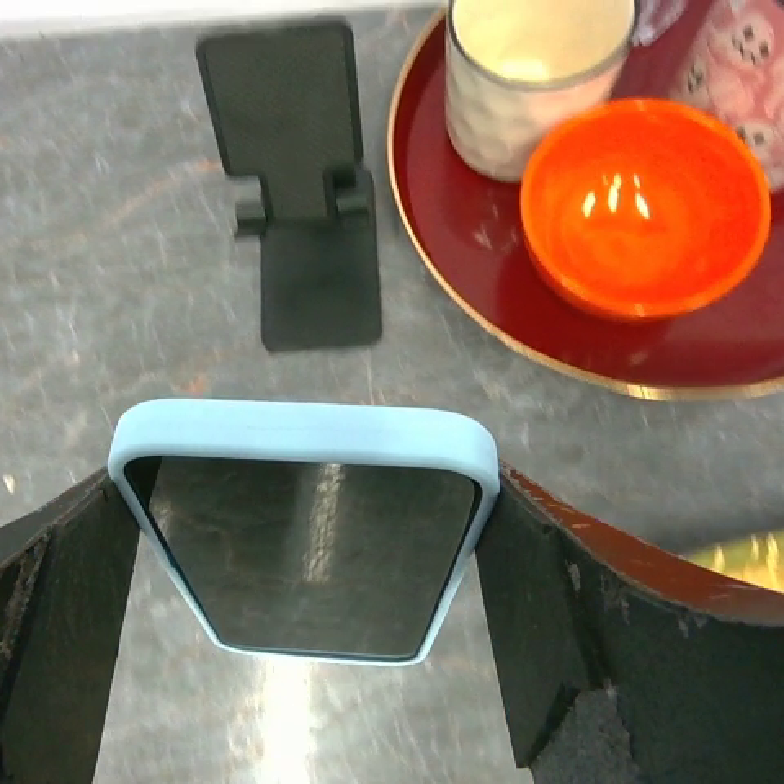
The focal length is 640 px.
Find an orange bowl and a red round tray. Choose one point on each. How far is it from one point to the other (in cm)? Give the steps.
Orange bowl: at (645, 203), depth ~ 32.6 cm
Red round tray: at (758, 342), depth ~ 33.0 cm
Gap in the image plane ~ 9.4 cm
Depth gap = 33.0 - 32.6 = 0.4 cm
Total distance = sqrt(gap in the image plane**2 + depth gap**2) = sqrt(9.4**2 + 0.4**2) = 9.4 cm
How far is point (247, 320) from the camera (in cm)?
38.5
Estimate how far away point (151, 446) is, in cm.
11.4
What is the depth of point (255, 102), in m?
0.274
